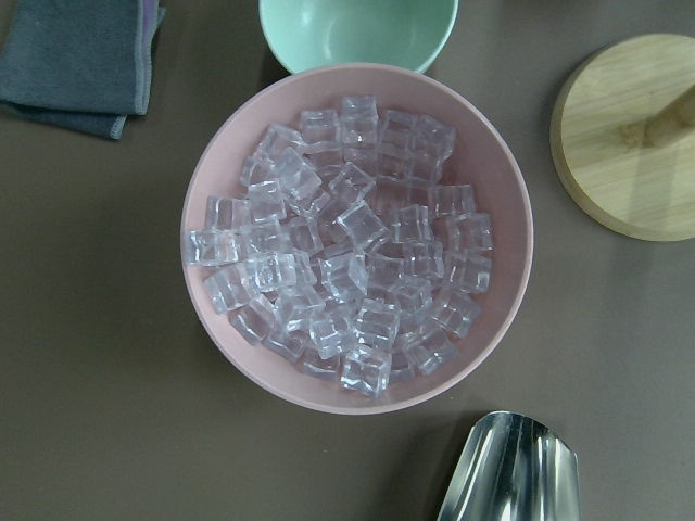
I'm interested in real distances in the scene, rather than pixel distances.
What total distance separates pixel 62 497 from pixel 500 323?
354 mm

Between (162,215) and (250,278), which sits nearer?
(250,278)

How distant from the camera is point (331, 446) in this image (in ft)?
1.203

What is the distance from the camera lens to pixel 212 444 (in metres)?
0.376

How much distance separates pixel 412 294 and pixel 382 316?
0.023 meters

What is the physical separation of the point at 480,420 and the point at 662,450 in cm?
12.9

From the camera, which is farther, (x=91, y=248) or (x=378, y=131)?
(x=91, y=248)

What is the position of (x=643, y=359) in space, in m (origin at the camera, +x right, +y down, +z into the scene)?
(0.207, 0.071, 0.352)

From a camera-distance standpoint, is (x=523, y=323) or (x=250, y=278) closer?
(x=250, y=278)

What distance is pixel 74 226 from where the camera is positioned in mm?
404

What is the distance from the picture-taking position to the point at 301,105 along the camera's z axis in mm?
318

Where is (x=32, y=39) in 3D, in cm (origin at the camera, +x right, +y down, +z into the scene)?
(-26.0, -18.0, 41.0)

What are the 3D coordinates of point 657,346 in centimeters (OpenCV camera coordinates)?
(21.7, 6.2, 35.2)

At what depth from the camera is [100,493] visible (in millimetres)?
381

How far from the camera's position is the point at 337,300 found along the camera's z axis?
32.0cm

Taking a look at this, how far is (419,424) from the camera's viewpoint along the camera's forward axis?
0.361m

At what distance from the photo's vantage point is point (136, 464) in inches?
14.97

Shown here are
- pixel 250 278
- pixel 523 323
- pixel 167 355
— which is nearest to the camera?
pixel 250 278

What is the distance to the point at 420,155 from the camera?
0.329 metres

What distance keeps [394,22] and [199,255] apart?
0.246 metres

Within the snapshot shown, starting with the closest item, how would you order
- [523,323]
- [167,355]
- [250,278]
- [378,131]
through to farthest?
[250,278], [378,131], [523,323], [167,355]

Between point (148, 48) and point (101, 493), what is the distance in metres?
0.349

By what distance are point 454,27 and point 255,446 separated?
0.354 meters
